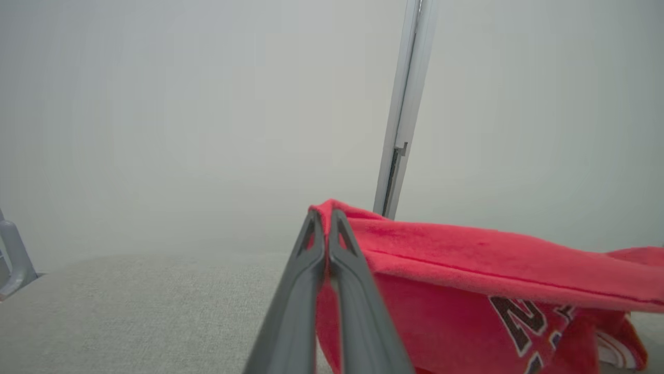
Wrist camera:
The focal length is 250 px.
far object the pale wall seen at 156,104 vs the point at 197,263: the pale wall seen at 156,104
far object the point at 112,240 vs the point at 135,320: the point at 112,240
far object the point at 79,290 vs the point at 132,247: the point at 132,247
